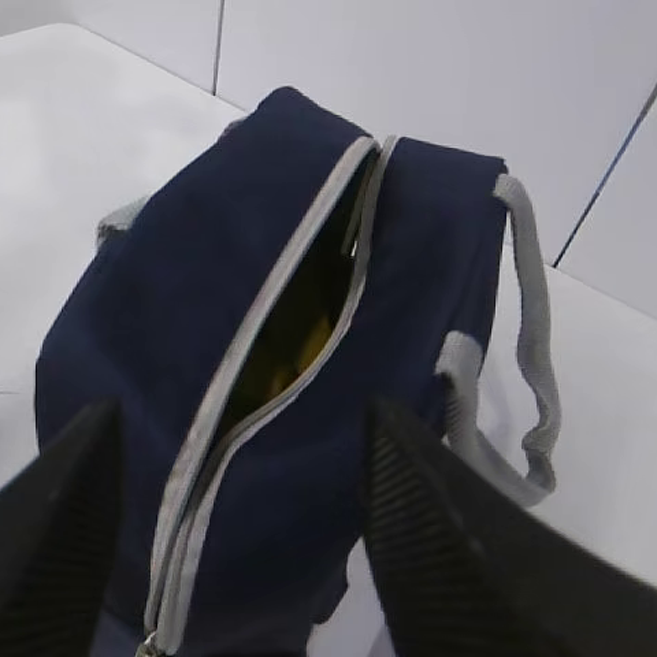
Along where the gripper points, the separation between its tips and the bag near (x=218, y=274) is 11 cm.
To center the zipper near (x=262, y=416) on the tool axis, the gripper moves 1 cm to the right and 4 cm down.
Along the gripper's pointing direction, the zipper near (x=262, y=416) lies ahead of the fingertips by 7 cm.
